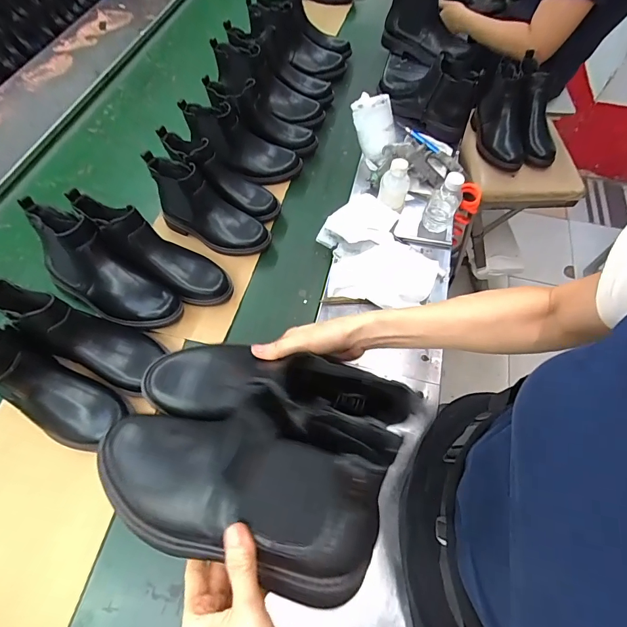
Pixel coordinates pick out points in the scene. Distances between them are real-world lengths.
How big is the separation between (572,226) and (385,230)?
1771 millimetres

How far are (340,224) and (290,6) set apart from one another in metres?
0.733

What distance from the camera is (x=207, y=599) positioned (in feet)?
1.012

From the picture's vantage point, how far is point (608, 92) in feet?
5.275

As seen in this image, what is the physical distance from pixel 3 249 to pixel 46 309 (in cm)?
39.4

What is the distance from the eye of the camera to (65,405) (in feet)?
1.931

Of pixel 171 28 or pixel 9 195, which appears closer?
pixel 9 195

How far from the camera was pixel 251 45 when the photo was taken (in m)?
0.901

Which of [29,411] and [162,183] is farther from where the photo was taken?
[162,183]

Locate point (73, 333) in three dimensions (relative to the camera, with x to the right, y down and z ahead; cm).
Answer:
(-37.3, 2.8, 60.9)

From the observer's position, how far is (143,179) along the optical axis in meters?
0.937

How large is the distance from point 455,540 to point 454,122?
0.893 m

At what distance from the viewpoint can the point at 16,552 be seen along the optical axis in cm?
59.4

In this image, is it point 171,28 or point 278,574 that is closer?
point 278,574

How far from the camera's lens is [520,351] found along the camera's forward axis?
41.2 cm

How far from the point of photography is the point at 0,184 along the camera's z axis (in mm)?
898

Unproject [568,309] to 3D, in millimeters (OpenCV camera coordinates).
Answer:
(251, -5, 362)

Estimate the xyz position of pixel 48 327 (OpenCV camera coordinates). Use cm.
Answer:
(-37.9, 1.8, 56.2)

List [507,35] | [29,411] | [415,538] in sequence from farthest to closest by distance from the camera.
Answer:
[507,35], [29,411], [415,538]

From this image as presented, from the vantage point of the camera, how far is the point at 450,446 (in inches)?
15.99

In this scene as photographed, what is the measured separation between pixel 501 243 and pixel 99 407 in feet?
3.928

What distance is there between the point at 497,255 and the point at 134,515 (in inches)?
48.52

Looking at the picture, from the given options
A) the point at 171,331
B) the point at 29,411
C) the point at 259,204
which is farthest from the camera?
the point at 259,204
